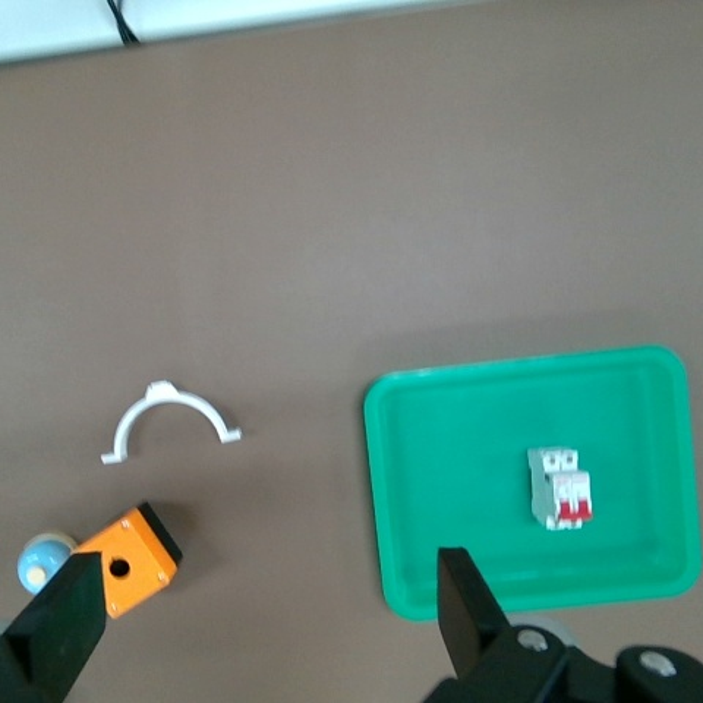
The width across the green tray works out to 0.333 m.
In camera coordinates, the white curved bracket has a depth of 0.610 m.
Straight-line distance, the white curved bracket @ <160, 394> to the green tray @ <453, 431>: 0.319 m.
